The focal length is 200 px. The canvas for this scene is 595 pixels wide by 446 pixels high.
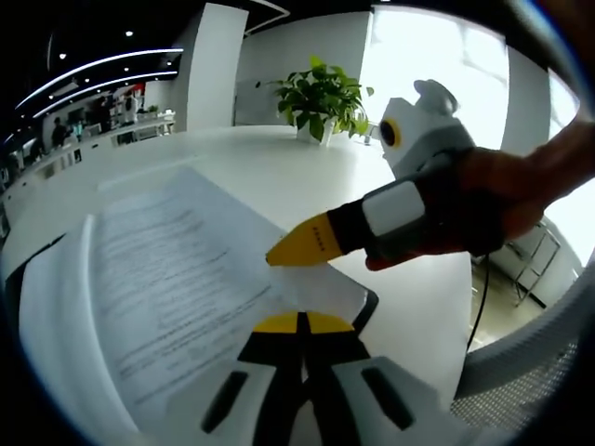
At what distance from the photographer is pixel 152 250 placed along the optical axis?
13.9 cm

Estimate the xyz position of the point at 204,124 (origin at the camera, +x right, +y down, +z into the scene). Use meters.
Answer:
(-1.364, -1.383, 2.252)

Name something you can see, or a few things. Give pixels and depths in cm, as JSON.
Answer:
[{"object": "potted plant", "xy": [325, 93], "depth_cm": 54.0}]

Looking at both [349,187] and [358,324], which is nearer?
[358,324]

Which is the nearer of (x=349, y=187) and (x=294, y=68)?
(x=349, y=187)

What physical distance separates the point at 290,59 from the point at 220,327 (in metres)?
3.310

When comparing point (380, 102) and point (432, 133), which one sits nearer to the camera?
point (432, 133)

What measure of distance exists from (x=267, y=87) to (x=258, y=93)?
198 mm

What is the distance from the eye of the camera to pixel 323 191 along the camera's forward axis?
0.319 meters

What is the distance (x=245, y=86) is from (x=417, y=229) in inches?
146.25

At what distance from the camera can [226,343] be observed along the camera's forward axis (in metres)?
0.092

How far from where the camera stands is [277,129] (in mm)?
985

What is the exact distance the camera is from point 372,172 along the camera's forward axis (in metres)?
0.486

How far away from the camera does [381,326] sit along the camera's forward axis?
12.5 cm

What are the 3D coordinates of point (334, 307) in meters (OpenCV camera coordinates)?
(0.023, 0.060, 0.128)

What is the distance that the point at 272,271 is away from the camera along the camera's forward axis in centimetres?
14.8

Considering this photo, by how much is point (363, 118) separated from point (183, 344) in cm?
80.6

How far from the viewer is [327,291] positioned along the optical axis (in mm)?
138
